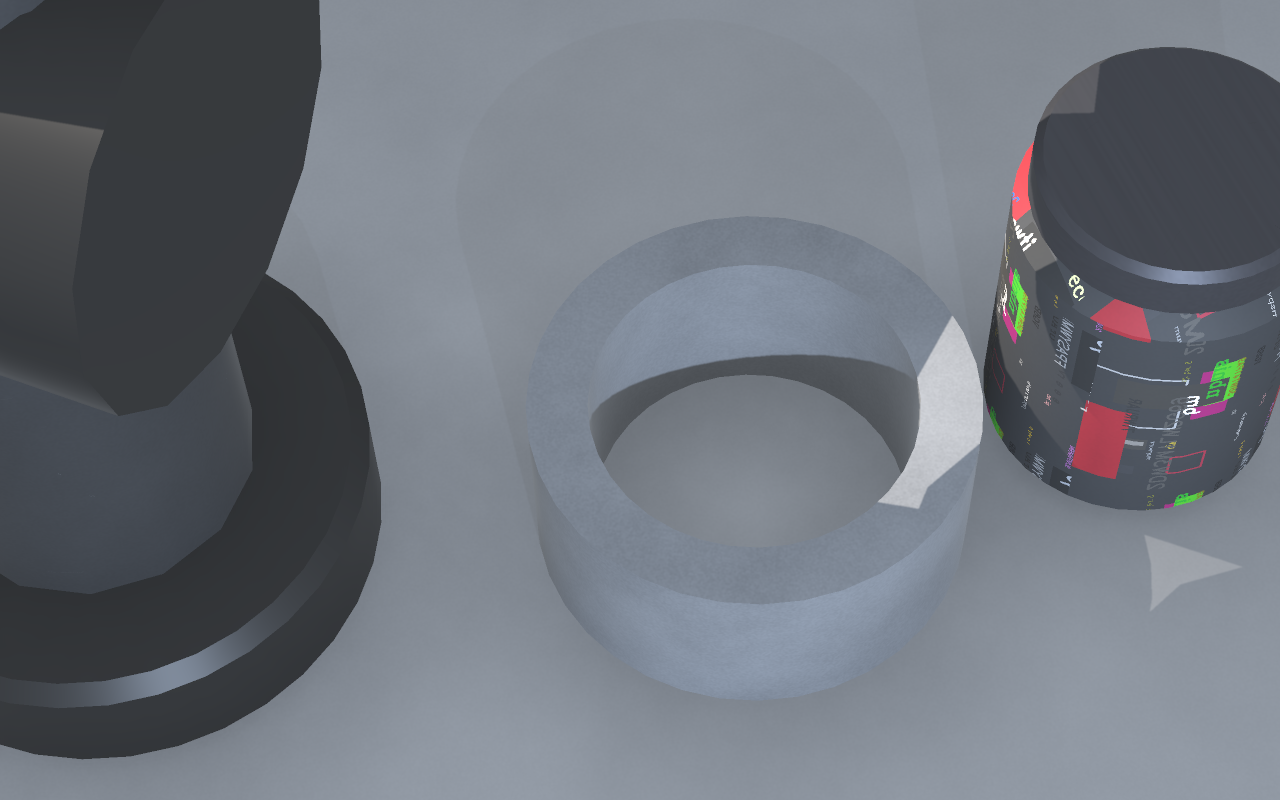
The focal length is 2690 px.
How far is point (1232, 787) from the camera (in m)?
0.61
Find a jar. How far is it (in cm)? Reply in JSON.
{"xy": [1142, 281], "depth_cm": 57.2}
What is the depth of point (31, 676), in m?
0.59
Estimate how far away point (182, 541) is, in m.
0.60
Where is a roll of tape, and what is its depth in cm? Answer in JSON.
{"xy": [761, 326], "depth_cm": 65.6}
